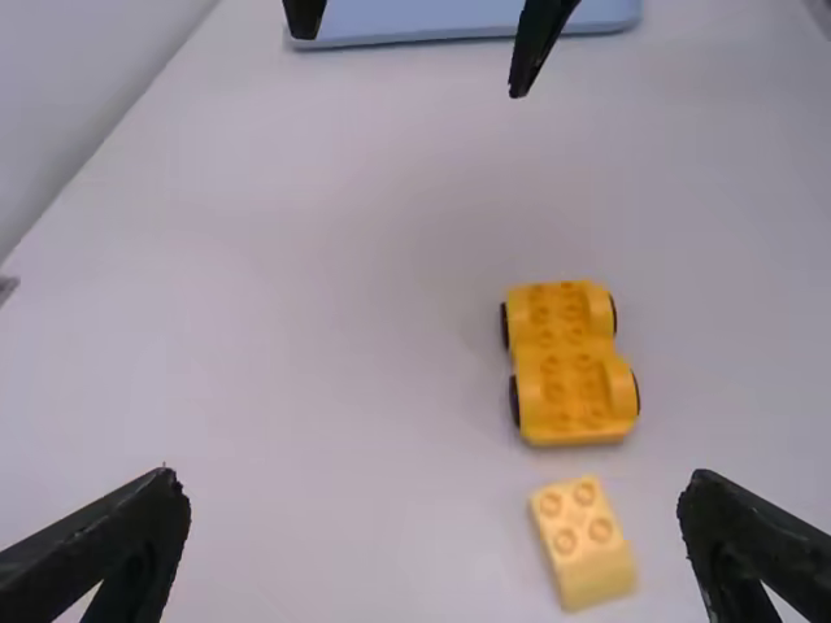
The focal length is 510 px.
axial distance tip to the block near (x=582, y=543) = 3.0 in
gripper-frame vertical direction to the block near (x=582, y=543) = down
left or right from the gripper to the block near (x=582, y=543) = right
